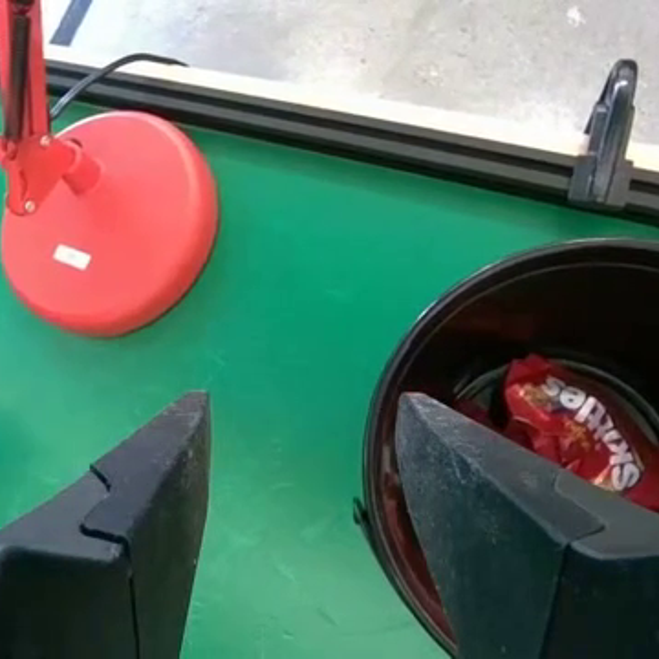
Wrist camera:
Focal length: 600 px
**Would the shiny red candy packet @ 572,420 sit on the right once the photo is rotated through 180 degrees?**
no

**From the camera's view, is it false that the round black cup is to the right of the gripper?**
no

